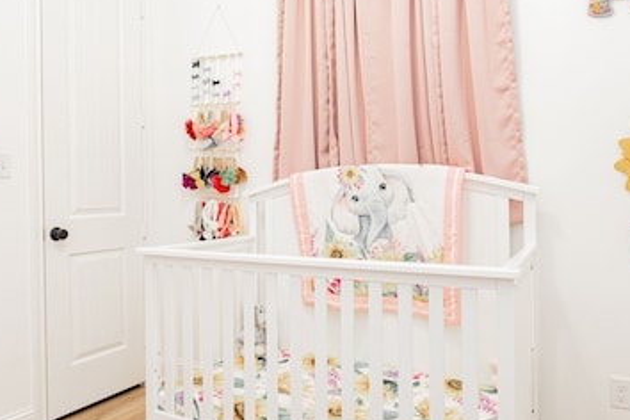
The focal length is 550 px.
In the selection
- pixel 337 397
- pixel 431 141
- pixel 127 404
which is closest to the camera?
pixel 337 397

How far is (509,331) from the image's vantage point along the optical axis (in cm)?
133

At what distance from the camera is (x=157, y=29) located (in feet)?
9.32

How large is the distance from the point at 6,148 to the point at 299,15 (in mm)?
1317

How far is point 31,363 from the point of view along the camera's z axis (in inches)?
89.5

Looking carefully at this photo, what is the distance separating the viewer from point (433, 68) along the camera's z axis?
2.07 metres

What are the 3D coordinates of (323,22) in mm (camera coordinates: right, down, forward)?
(33, -794, 2291)

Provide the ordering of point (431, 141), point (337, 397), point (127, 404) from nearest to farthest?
point (337, 397), point (431, 141), point (127, 404)

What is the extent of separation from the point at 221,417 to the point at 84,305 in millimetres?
1056

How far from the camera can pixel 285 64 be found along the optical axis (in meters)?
2.36

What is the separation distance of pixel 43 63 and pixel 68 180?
509 mm

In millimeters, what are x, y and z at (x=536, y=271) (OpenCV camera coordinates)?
(791, 217, 1965)

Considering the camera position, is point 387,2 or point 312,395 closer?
point 312,395

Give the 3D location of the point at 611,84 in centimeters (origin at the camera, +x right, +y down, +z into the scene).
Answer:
(101, -43, 186)

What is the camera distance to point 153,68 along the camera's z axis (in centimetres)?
283

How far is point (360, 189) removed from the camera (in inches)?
83.1

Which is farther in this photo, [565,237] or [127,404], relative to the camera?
[127,404]

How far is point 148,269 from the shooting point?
1888mm

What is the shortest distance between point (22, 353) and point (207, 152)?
1.18 metres

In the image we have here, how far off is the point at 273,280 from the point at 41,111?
1354mm

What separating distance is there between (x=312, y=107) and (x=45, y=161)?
115 cm

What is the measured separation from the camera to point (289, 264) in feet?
5.31
